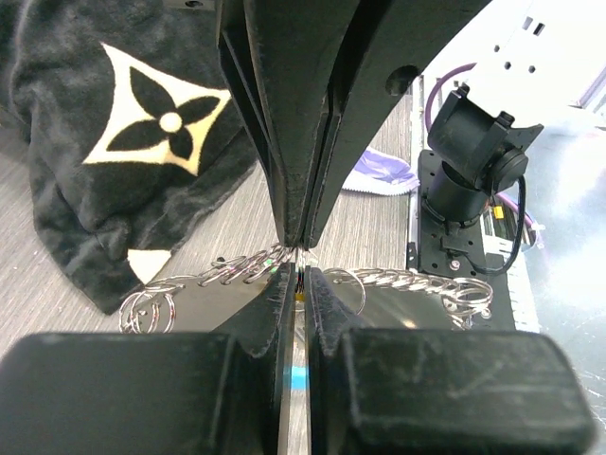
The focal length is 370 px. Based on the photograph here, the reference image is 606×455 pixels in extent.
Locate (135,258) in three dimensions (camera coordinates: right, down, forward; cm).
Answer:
(-16.6, 2.9, 36.6)

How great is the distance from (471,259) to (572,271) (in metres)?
0.117

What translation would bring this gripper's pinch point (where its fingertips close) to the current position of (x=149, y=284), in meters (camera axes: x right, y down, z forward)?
(-0.144, 0.036, 0.203)

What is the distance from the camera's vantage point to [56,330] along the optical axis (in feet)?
1.061

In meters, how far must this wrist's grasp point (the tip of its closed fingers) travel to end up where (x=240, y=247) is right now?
0.250

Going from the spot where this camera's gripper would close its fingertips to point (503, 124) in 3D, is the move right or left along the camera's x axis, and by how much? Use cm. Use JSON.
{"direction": "right", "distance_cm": 16.8}

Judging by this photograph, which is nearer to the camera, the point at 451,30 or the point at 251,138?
the point at 451,30

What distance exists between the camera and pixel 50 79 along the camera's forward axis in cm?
32.0

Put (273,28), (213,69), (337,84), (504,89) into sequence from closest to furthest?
(273,28) → (337,84) → (504,89) → (213,69)

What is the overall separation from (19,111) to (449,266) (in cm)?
45.7

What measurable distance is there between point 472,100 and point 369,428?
34.7cm

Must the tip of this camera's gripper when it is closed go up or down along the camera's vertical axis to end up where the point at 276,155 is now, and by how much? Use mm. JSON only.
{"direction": "up", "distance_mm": 38}

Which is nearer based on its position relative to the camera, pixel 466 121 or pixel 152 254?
pixel 466 121

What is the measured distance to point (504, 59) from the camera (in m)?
0.291

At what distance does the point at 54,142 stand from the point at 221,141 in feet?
0.534

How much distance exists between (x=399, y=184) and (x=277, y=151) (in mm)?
378

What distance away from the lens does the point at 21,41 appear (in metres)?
0.315

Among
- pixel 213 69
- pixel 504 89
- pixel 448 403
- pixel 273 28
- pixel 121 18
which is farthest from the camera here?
pixel 213 69

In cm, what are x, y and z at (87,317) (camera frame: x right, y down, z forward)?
(-19.5, 8.0, 33.4)

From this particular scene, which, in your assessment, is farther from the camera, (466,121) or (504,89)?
(466,121)

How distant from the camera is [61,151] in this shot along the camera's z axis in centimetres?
34.7

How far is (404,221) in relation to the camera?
0.432 metres

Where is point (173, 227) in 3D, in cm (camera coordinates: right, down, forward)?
(-13.6, -0.1, 38.9)

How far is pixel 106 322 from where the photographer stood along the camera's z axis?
0.332 meters

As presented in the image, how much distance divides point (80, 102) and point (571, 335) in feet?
1.651

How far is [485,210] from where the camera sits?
1.485 feet

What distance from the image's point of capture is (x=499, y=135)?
12.08 inches
